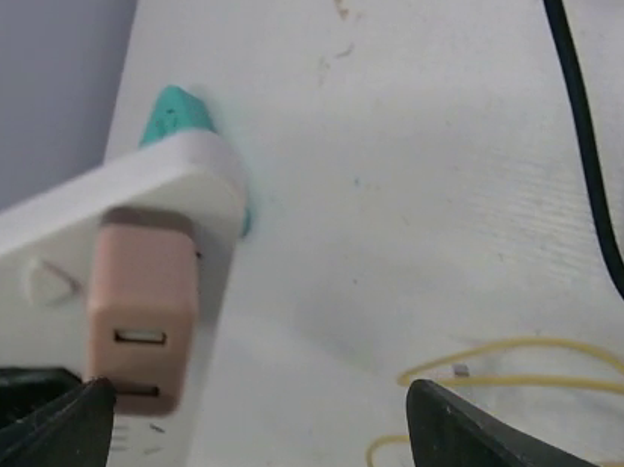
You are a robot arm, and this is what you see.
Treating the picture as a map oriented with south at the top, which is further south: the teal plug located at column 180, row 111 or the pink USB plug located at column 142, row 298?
the teal plug
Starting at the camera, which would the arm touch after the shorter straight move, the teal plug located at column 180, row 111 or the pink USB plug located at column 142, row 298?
the pink USB plug
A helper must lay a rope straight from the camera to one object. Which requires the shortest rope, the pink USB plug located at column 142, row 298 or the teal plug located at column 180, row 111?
the pink USB plug
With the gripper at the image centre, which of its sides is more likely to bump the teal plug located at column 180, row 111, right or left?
left
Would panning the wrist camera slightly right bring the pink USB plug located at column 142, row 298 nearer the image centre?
no
